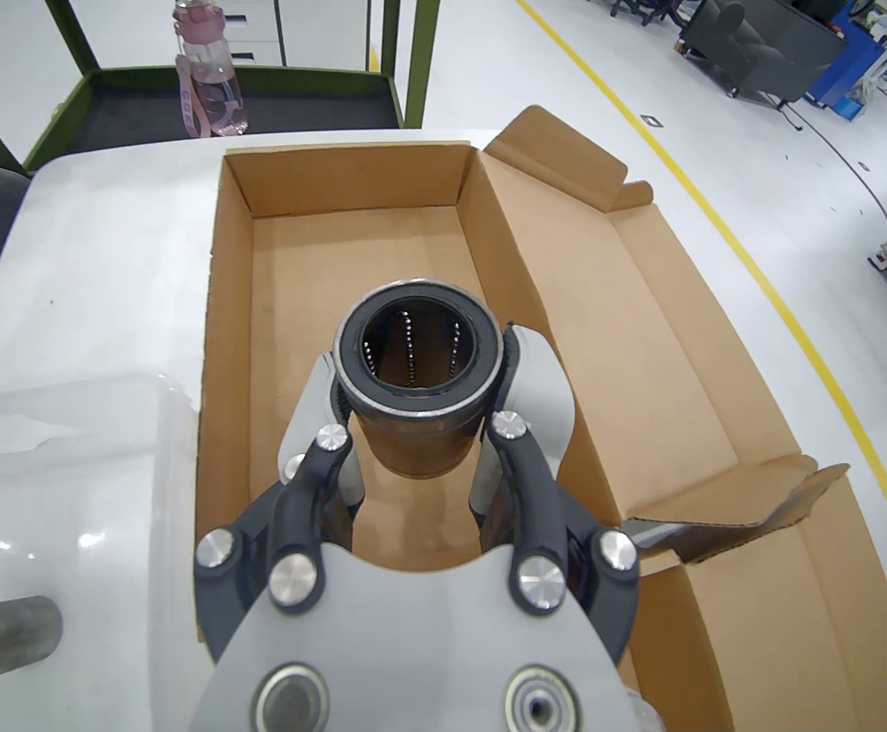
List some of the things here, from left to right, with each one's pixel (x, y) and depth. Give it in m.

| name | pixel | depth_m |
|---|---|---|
| green utility cart | [107, 108] | 0.646 |
| pink water bottle | [212, 100] | 0.594 |
| white drawer cabinet | [246, 20] | 1.284 |
| white drawer cabinet | [260, 53] | 1.402 |
| white drawer cabinet | [328, 34] | 1.401 |
| metal cylinder | [400, 448] | 0.110 |
| open cardboard box | [676, 423] | 0.249 |

